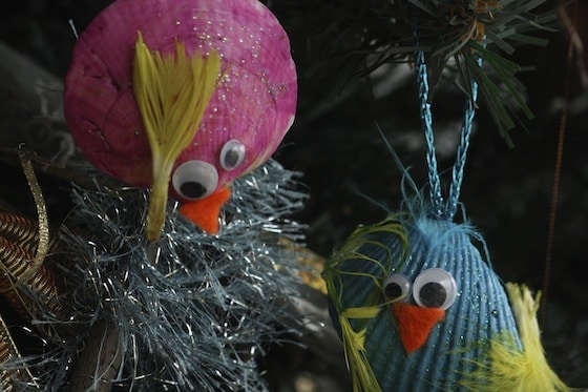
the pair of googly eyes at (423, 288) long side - 1.7 cm
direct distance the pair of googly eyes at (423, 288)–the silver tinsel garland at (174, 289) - 6.1 cm
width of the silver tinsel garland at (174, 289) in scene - 5.4 cm
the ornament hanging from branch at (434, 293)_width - 4.5 cm
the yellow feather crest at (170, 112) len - 4.2 cm
